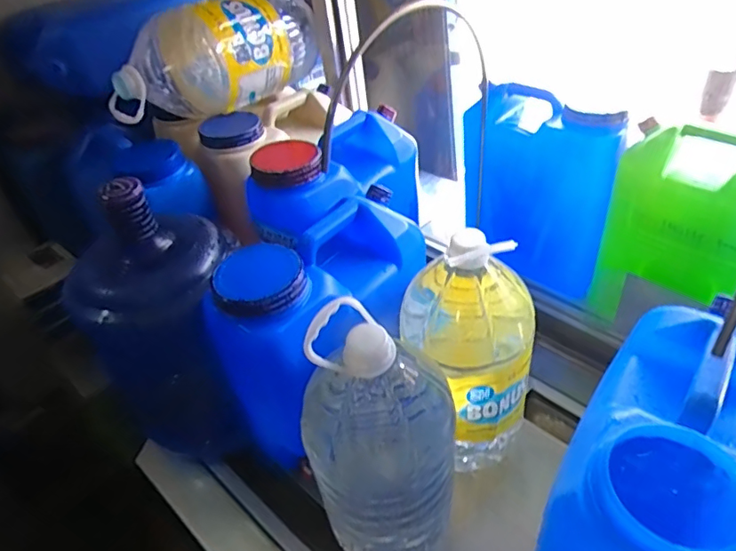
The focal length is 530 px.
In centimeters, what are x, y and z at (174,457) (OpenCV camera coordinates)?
(-37.8, 35.7, 105.2)

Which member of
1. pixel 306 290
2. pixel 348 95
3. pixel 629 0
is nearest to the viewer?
pixel 306 290

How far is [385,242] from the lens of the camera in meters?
0.807

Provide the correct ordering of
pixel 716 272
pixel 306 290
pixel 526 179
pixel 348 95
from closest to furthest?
1. pixel 306 290
2. pixel 716 272
3. pixel 526 179
4. pixel 348 95

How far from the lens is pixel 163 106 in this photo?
1135 millimetres

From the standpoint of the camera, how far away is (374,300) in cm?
79.1

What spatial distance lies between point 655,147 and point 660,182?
0.205 ft

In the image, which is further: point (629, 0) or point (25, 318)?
point (629, 0)

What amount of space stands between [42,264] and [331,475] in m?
1.021

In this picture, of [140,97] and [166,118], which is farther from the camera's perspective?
[166,118]

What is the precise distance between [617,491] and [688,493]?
55 millimetres

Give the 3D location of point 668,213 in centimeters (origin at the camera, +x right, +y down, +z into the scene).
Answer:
(52.3, -10.7, 89.6)

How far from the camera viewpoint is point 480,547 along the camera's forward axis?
34.24 inches

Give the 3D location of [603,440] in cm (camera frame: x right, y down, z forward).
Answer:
(21.9, 15.3, 47.9)

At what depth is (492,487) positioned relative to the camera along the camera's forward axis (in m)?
0.886

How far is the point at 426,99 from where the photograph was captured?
1550 mm

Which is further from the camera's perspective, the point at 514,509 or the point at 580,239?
the point at 580,239

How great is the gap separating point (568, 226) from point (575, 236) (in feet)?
0.091

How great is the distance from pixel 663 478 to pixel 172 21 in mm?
1149

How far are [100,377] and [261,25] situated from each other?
903mm

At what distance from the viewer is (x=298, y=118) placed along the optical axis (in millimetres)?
1302

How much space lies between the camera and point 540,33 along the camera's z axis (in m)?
2.240

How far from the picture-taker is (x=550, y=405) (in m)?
1.028
